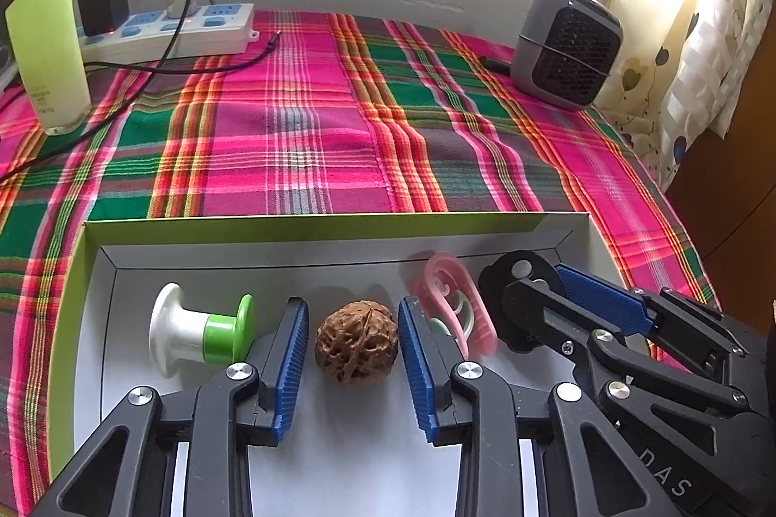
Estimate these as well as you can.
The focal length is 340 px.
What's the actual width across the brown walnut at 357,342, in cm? 2.8
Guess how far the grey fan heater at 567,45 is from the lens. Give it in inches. 9.8
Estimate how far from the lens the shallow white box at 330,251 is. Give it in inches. 5.4
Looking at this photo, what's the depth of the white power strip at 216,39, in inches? 9.3
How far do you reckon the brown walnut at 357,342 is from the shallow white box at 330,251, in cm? 4.6
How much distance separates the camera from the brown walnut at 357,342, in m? 0.101
